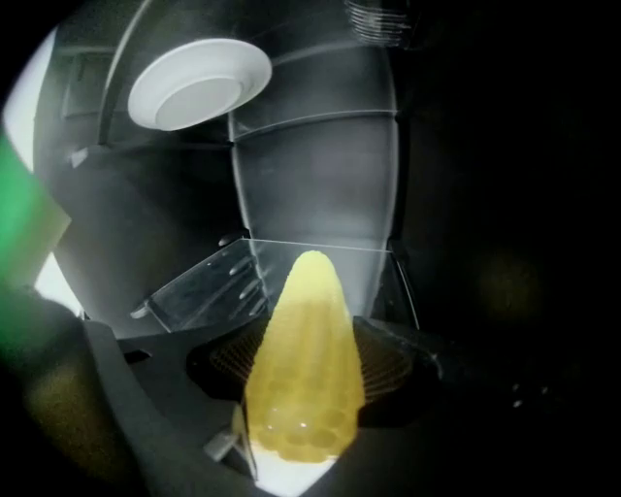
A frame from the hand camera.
Find out if the spot at pixel (180,243) is farther than 0.27 meters from the camera
Reply YES or NO.
Answer:
NO
Which one's further back, the spot at pixel (373,161) or the spot at pixel (220,227)? Use a full sentence.
Answer:
Out of the spot at pixel (373,161) and the spot at pixel (220,227), the one further from the camera is the spot at pixel (220,227).
quick check: the spot at pixel (201,149) or the spot at pixel (233,164) closer to cam? Use a full sentence.
Answer:
Checking the spot at pixel (201,149) against the spot at pixel (233,164), the one with less depth is the spot at pixel (201,149).
Judging from the image, how far is the spot at pixel (210,131) from the spot at pixel (180,243) (m)? No need to be exact. Use a full sentence.
Answer:
A string stretched from the spot at pixel (210,131) to the spot at pixel (180,243) would measure 0.19 meters.
From this vantage point, how far off is the spot at pixel (189,300) (m)? No need to be exact. Use a full sentence.
Answer:
Along the camera's viewing axis, the spot at pixel (189,300) is 0.19 meters out.
What's the range from the camera to the spot at pixel (210,131) (m)? No need to be exact. Use a full sentence.
Answer:
From where the picture was taken, the spot at pixel (210,131) is about 0.18 meters away.
In three-dimensional space, how far apart are the spot at pixel (189,300) and the spot at pixel (233,164) (m)? No need to be exact. Use a full sentence.
Answer:
The actual distance between the spot at pixel (189,300) and the spot at pixel (233,164) is close to 0.26 meters.
